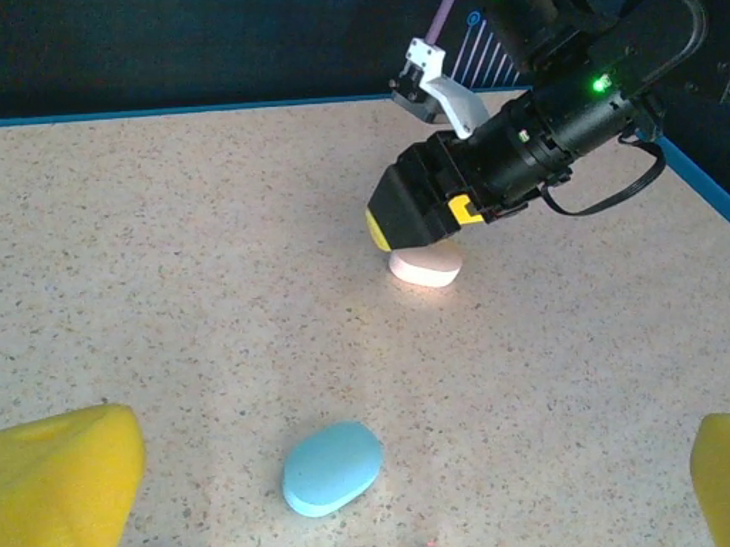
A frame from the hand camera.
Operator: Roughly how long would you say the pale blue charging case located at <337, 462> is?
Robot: Approx. 6.0 centimetres.
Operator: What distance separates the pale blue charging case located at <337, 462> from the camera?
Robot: Approx. 31.3 centimetres.
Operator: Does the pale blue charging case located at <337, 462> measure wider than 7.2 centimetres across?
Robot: No.
